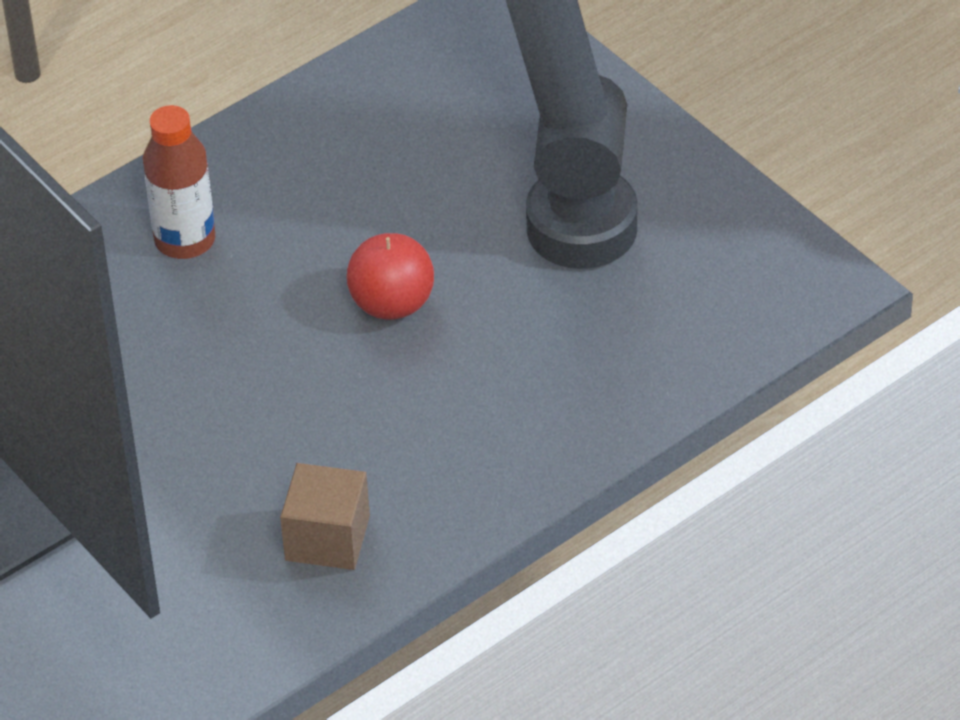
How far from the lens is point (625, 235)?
8.965 ft

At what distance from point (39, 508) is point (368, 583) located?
0.806 feet

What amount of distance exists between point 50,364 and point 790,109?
1588 millimetres

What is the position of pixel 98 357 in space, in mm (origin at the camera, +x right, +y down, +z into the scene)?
(-231, -2, 2194)

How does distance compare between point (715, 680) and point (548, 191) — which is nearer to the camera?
point (715, 680)

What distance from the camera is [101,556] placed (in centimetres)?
238.6

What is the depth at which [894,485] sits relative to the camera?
7.832 ft

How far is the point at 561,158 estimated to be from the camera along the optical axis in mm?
2663

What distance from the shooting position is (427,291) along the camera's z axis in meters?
2.690

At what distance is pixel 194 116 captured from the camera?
3.746 m

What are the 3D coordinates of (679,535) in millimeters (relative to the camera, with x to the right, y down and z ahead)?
(124, 109, 2239)

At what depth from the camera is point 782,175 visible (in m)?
3.663

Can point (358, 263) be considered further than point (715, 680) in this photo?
Yes

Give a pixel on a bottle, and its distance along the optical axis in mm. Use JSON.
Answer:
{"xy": [178, 186], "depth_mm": 2704}

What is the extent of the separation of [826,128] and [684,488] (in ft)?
4.955

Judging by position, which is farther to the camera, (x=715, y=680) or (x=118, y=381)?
(x=715, y=680)

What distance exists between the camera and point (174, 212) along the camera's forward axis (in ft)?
8.938

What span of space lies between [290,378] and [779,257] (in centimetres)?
38.5
